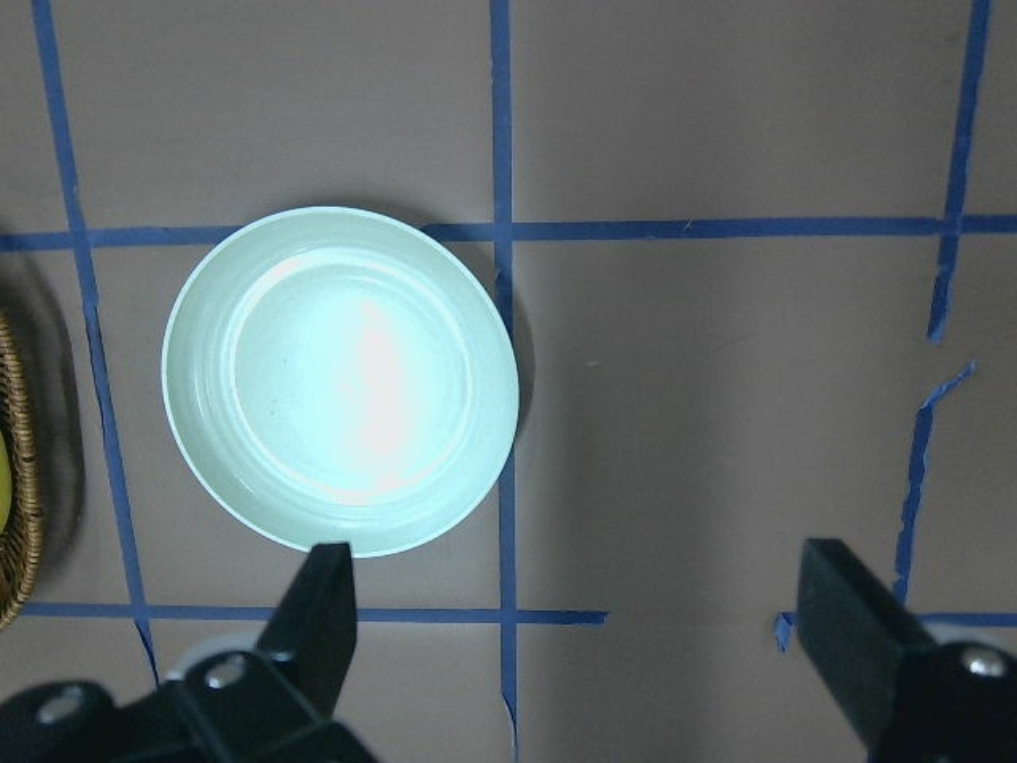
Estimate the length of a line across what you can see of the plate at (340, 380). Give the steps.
Real size ≈ 19.6 cm
Opposite edges: (162, 381), (517, 381)
Size in the image = 517 - 162 = 355 px
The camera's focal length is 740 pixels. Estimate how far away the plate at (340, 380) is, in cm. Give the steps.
Depth = focal length · real size / size in the image = 740 · 19.6 / 355 = 40.9 cm
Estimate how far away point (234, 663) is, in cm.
10.1
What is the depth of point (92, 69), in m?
0.39
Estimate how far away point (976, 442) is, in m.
0.42
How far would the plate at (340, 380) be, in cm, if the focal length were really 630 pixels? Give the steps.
Depth = focal length · real size / size in the image = 630 · 19.6 / 355 = 34.8 cm
